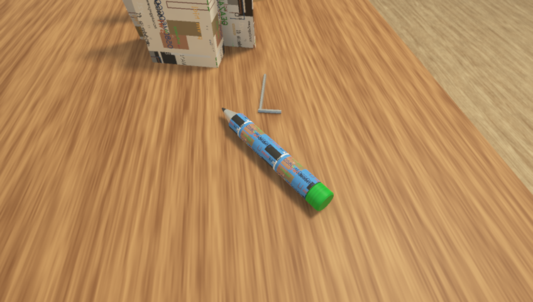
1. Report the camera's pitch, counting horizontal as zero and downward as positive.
50°
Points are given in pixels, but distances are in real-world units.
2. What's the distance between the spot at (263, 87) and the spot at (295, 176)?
5.2 in
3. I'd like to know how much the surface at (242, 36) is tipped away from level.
80°
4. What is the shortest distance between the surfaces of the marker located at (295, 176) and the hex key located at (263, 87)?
0.8 in
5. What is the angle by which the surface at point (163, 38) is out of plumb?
0°
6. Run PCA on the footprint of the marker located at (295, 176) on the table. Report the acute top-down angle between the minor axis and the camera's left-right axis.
40°
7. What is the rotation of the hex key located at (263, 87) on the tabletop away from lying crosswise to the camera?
86°
